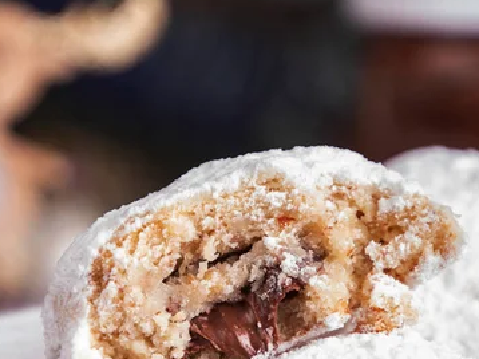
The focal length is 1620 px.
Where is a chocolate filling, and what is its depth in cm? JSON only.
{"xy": [245, 320], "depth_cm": 17.7}
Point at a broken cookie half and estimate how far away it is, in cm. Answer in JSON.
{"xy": [229, 284], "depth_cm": 17.7}
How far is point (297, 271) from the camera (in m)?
0.176
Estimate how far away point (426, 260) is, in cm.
17.4
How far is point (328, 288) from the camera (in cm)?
17.6
